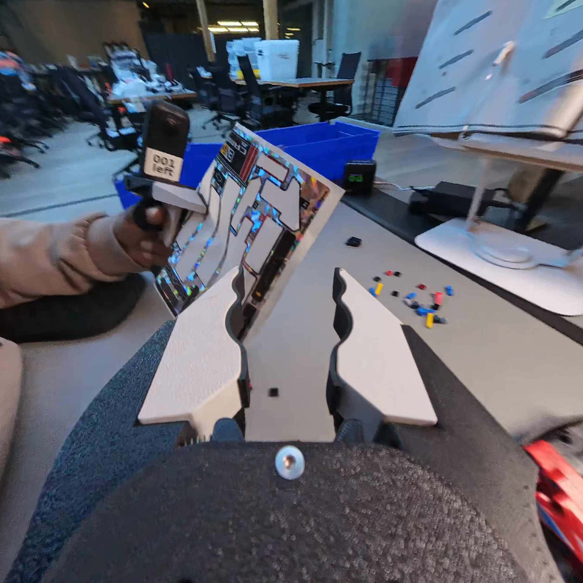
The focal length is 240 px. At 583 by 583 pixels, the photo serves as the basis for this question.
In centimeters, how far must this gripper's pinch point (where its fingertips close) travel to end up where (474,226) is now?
45.3

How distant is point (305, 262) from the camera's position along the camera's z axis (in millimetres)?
403

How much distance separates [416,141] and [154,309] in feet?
14.879

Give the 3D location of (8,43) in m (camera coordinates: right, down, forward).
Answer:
(-5.056, -4.442, 4.377)

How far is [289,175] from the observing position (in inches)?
5.60

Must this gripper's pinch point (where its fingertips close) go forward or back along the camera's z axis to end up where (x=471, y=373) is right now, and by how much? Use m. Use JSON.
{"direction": "forward", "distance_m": 0.097}

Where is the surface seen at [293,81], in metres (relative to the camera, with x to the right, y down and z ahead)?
(0.027, -2.509, 2.922)

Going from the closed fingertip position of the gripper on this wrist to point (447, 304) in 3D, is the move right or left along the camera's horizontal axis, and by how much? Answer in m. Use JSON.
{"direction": "right", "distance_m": 0.205}

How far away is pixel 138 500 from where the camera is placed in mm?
44

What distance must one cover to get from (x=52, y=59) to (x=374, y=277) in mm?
7810

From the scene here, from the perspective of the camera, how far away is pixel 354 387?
0.068 metres

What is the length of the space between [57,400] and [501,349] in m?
0.472

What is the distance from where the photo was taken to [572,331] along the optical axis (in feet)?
0.919

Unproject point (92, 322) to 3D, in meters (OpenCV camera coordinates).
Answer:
(-0.249, 0.039, 0.306)

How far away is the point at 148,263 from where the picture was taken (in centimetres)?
30.6

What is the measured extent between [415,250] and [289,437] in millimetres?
351

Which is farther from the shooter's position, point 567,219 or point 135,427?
point 567,219

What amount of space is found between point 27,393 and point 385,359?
1.200ft

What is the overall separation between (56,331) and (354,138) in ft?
2.291

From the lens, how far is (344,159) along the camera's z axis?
645 mm

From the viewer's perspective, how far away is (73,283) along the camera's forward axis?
0.320 m

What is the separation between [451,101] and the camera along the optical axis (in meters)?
0.331

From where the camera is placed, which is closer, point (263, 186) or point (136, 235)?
point (263, 186)

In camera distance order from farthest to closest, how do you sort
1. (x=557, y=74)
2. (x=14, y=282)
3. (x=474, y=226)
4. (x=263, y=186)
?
1. (x=474, y=226)
2. (x=14, y=282)
3. (x=557, y=74)
4. (x=263, y=186)

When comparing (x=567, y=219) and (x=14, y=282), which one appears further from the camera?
(x=567, y=219)

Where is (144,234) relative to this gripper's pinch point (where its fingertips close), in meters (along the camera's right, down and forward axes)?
(-0.171, -0.052, 0.131)

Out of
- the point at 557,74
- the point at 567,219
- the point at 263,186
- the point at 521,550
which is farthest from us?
the point at 567,219
